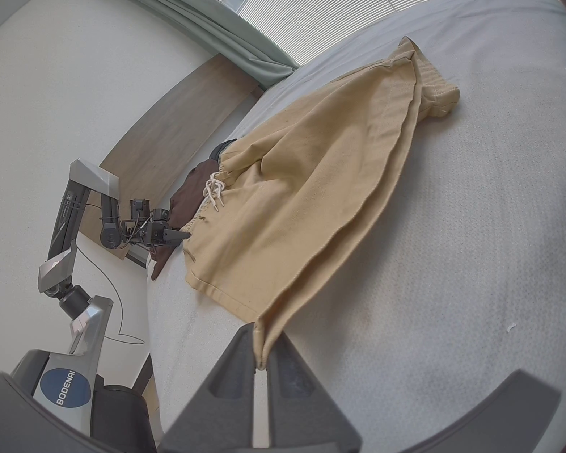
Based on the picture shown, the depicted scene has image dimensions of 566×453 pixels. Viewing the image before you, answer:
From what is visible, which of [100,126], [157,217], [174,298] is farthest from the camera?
[100,126]

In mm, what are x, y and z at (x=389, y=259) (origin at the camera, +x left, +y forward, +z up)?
(-61, 99, -19)

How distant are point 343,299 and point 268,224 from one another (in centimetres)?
10.9

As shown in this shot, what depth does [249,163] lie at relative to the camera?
1.007ft

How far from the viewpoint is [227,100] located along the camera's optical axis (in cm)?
107.4

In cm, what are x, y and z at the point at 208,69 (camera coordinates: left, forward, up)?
(47.6, 98.0, 107.8)

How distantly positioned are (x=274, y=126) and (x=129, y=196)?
904mm

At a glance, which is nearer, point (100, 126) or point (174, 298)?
point (174, 298)

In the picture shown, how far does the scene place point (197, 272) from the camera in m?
0.19

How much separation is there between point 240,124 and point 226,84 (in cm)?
43.9

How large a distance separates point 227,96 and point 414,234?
139.0 centimetres

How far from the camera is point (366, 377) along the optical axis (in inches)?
2.81

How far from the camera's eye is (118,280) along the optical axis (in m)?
0.77

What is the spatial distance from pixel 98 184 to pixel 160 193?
0.58 m

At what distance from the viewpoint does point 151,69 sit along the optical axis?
776 mm

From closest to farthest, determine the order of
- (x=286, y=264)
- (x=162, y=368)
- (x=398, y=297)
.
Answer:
(x=398, y=297), (x=286, y=264), (x=162, y=368)

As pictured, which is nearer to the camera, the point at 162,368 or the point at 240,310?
the point at 240,310

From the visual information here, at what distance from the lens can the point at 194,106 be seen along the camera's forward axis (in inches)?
37.54

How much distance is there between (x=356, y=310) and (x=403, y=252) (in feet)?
0.14

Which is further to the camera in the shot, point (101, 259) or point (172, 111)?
point (172, 111)

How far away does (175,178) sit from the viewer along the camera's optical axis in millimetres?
914

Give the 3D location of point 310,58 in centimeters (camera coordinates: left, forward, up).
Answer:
(-21.4, 97.4, 108.9)

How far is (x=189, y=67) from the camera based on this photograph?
92.3 cm
